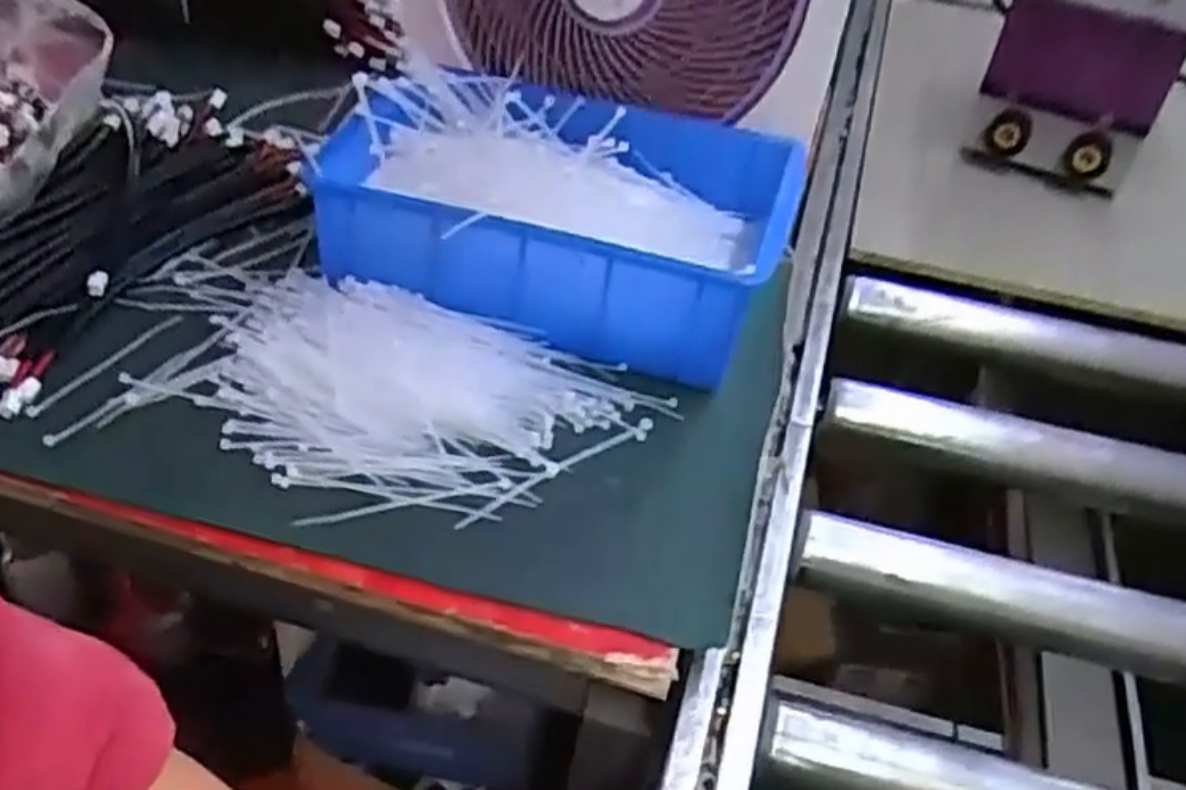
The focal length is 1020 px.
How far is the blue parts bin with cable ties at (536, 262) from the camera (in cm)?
68.7
